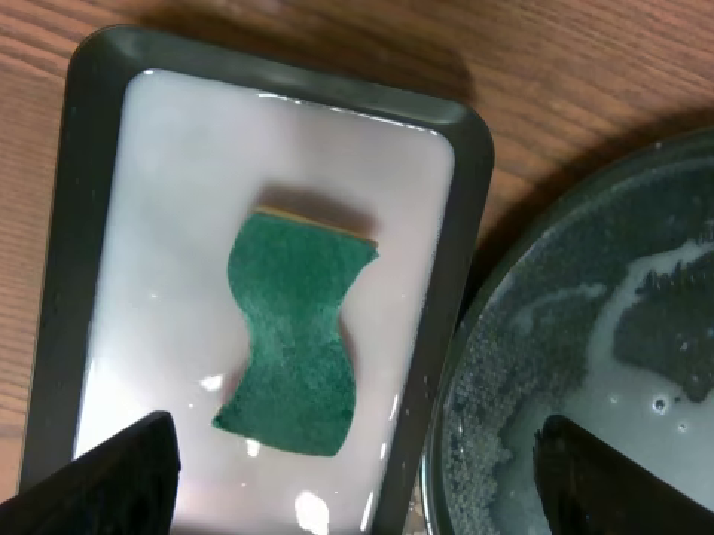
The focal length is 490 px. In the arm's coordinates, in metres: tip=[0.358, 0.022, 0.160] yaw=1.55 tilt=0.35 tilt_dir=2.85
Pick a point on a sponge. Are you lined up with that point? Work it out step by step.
Sponge: at (299, 259)
Where the gripper would land: (327, 303)
Offset right in the picture ≈ -0.013 m
Offset up in the picture ≈ 0.022 m
Picture right, in the arm's axes = (cos(yaw), sin(yaw)) = (cos(1.55), sin(1.55)) = (0.021, 1.000)
Picture up, in the arm's axes = (-sin(yaw), cos(yaw)) = (-1.000, 0.021)
Move = offset right × picture right + offset up × picture up = -0.013 × (0.021, 1.000) + 0.022 × (-1.000, 0.021) = (-0.022, -0.013) m
New position = tip + move = (0.358, 0.022) + (-0.022, -0.013) = (0.336, 0.009) m
Length of the move = √((-0.022)² + (-0.013)²) = 0.026 m
Lined up (within 0.02 m)? 0.026 ≥ 0.02, so no
